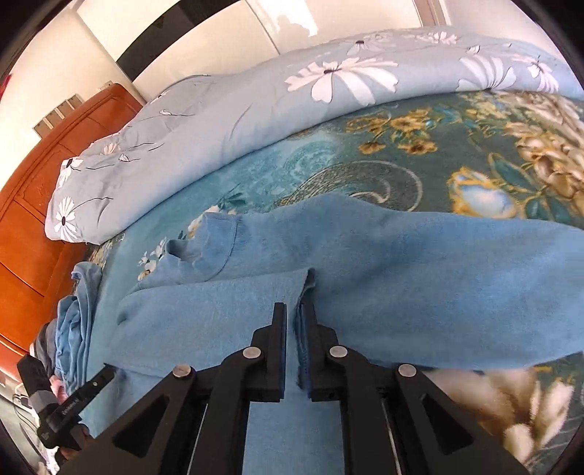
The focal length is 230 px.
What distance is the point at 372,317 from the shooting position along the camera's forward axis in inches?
4.76

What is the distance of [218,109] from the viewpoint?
15.47 inches

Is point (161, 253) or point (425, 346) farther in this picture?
point (161, 253)

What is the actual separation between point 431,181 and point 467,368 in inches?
6.57

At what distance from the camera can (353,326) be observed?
12.3 centimetres

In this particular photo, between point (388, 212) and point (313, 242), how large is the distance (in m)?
0.059

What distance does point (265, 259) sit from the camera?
17.5 centimetres

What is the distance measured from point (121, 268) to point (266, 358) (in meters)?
0.377

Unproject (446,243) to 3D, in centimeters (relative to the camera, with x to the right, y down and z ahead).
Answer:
(10.3, -0.5, 12.2)

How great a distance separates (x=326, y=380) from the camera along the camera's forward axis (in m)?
0.067

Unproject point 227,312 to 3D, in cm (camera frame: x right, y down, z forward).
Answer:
(-4.6, 4.4, 15.5)

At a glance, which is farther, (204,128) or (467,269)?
(204,128)

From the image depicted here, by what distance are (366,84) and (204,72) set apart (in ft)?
4.786

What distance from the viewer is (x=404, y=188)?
186 millimetres

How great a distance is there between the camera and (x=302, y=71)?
0.383m

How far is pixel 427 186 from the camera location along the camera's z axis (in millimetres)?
177

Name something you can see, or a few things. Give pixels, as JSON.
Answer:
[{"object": "orange wooden headboard", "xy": [36, 227]}]

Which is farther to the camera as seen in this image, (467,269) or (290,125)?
(290,125)
